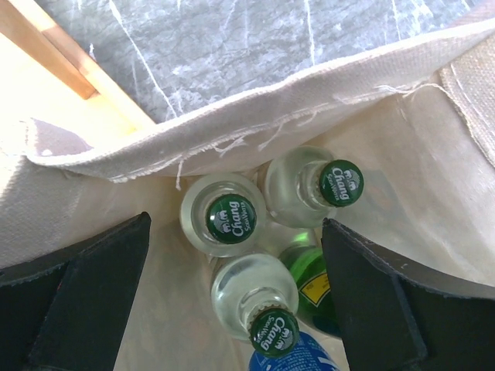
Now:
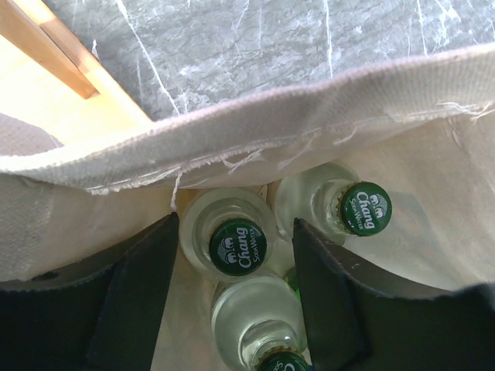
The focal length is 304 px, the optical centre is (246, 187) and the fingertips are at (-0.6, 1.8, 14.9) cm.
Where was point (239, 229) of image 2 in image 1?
[232, 203]
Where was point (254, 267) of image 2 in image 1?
[245, 235]
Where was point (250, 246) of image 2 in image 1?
[242, 217]
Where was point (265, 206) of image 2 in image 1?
[255, 188]
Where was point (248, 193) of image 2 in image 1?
[240, 177]
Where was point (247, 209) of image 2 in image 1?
[239, 190]
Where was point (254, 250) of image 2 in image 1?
[245, 220]
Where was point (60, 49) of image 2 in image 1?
[62, 54]
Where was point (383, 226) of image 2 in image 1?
[356, 197]
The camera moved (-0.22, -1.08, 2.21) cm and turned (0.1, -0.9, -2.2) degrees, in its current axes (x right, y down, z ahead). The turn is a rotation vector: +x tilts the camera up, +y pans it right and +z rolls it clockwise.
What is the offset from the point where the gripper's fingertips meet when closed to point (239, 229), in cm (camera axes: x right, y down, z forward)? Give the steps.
In image 1: (232, 203)
Lens distortion: small
Corrected for the turn = (232, 203) rotated by (-0.1, 0.9, 2.2) degrees = (236, 203)
Disparity in y = 203 - 229 = -26 px
Pixels from centre = 203 - 187 = 16 px
Depth = (focal length × move down - pixels from centre × move ahead) / disparity = (304 × (-1.08) - 16 × 2.21) / (-26) = (-328.32 - 35.36) / (-26) = -363.68 / (-26) = 14.0 cm
Right of the camera = (x - centre x) × depth / focal length = (239 - 246) × 14.0 / 304 = -0.3 cm
Down from the camera = (y - centre y) × depth / focal length = (229 - 187) × 14.0 / 304 = 1.9 cm
Offset = (right, down, depth) - fingertips = (-0.3, 1.9, 14.0) - (-0.6, 1.8, 14.9) = (0.3, 0.1, -0.9) cm
Between the fingers? yes
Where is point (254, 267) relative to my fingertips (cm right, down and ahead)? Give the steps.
In image 1: (245, 235)
Lens distortion: small
Corrected for the turn = (245, 235) rotated by (-0.1, 0.9, 2.2) degrees = (248, 236)
Disparity in y = 236 - 267 = -31 px
Pixels from centre = 236 - 187 = 49 px
Depth = (focal length × move down - pixels from centre × move ahead) / disparity = (304 × (-1.08) - 49 × 2.21) / (-31) = (-328.32 - 108.29) / (-31) = -436.61 / (-31) = 14.1 cm
Right of the camera = (x - centre x) × depth / focal length = (254 - 246) × 14.1 / 304 = 0.4 cm
Down from the camera = (y - centre y) × depth / focal length = (267 - 187) × 14.1 / 304 = 3.7 cm
Offset = (right, down, depth) - fingertips = (0.4, 3.7, 14.1) - (-0.6, 1.8, 14.9) = (1.0, 1.9, -0.8) cm
Between the fingers? yes
